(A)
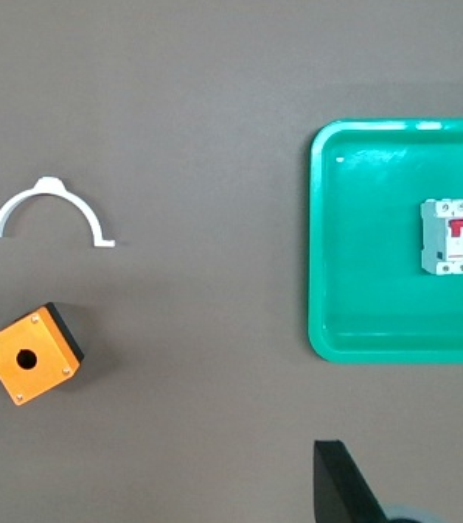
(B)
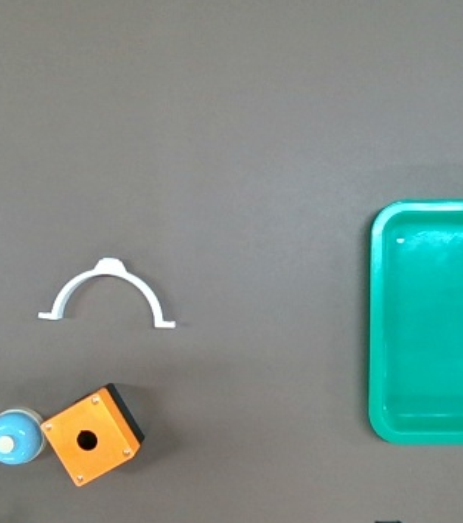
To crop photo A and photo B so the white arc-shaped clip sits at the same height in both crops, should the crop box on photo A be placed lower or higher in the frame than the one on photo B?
higher
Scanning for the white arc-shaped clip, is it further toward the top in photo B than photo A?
no
